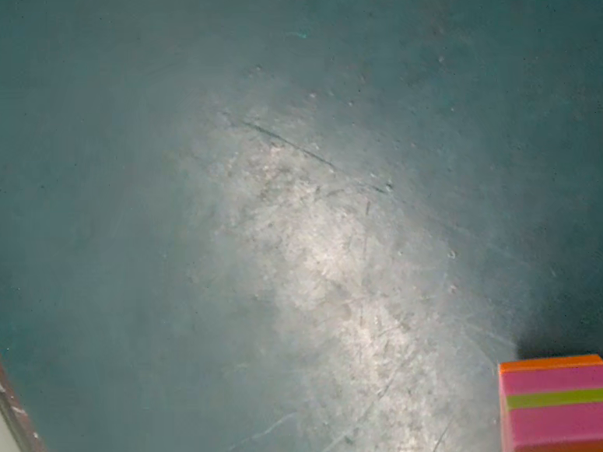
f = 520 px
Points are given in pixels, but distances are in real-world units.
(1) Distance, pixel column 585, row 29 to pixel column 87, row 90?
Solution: ~17.8 centimetres
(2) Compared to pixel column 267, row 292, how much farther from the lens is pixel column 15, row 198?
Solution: ~4.8 centimetres
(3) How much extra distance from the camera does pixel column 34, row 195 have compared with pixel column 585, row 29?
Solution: ~9.8 centimetres
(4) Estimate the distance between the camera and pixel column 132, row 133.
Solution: ~22.2 centimetres
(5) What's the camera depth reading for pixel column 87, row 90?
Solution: ~23.0 centimetres
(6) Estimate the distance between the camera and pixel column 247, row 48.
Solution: ~20.0 centimetres
